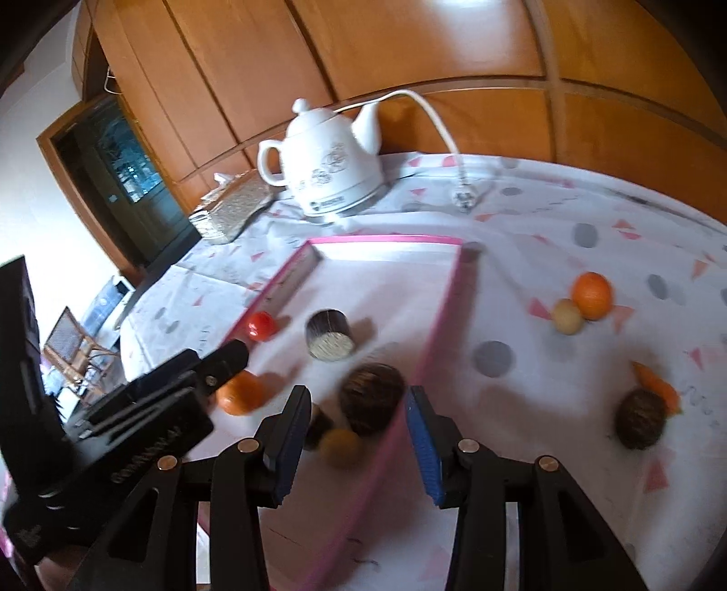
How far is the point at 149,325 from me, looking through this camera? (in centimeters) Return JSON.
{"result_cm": 43.9}
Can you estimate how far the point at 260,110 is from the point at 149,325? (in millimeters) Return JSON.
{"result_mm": 547}
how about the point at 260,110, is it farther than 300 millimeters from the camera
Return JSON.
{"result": true}
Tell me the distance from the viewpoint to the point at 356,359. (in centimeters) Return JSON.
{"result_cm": 22.0}
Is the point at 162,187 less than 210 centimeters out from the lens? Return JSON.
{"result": false}
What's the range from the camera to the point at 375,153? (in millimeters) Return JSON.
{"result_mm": 372}
